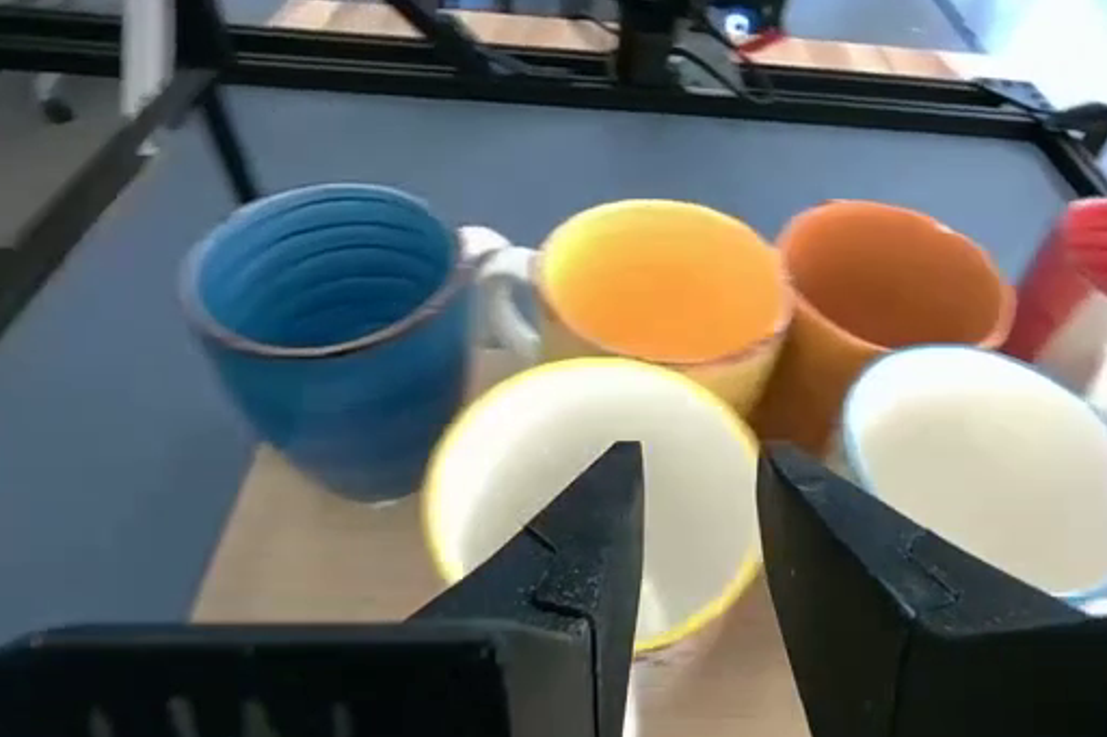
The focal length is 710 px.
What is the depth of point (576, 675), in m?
0.05
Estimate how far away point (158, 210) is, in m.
0.45
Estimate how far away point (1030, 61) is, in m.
2.67
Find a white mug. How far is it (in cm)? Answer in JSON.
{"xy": [982, 448], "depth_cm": 21.3}
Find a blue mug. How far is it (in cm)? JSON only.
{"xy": [329, 277], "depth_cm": 26.4}
